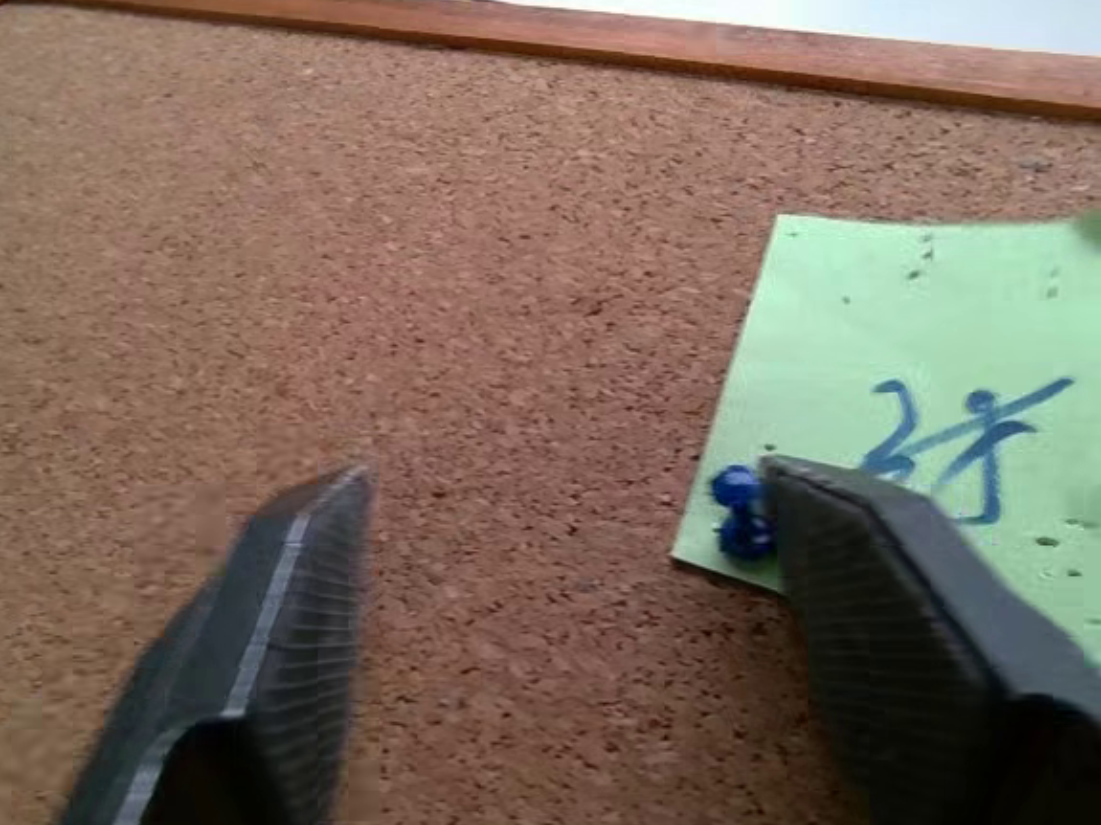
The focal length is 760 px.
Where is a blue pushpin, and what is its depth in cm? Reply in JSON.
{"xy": [738, 510], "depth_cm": 10.1}
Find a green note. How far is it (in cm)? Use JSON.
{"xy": [925, 397], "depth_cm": 11.1}
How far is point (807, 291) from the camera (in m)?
0.127
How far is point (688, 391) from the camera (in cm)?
12.0
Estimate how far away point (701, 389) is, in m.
0.120
